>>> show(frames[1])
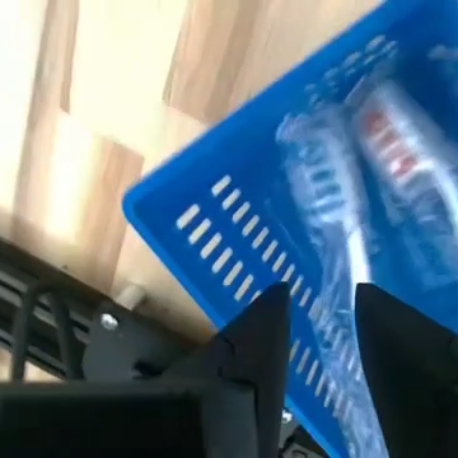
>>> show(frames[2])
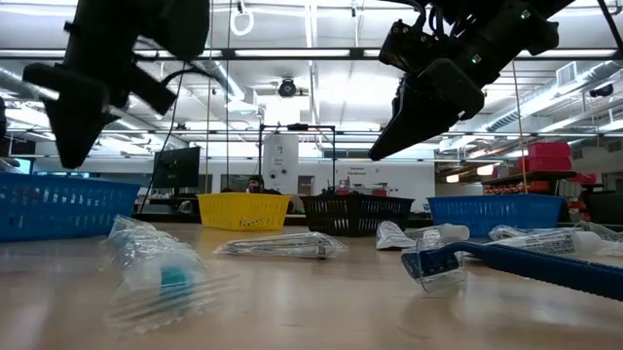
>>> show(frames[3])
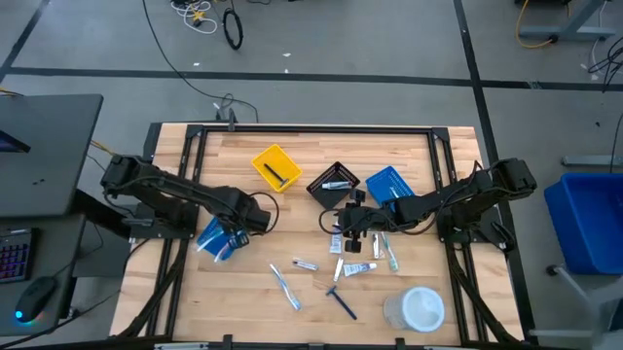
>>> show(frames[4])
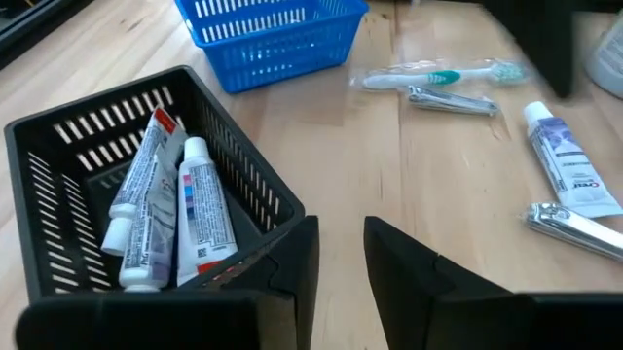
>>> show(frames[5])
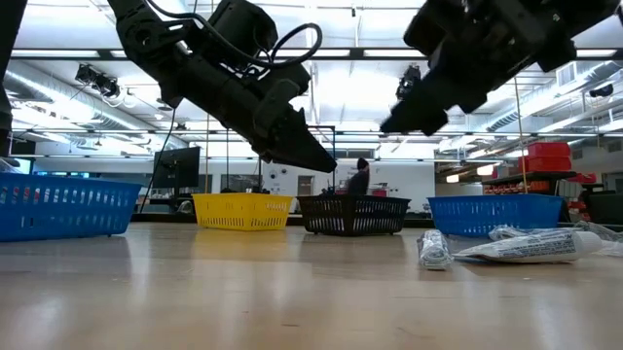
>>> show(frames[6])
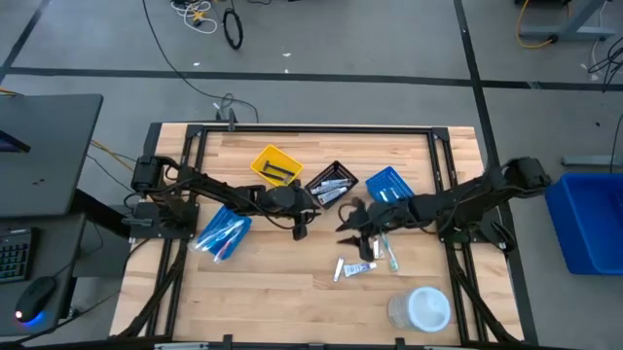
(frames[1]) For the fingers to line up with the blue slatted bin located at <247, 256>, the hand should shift 2.6 centimeters to the left.
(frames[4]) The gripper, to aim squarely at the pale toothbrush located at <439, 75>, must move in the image up.
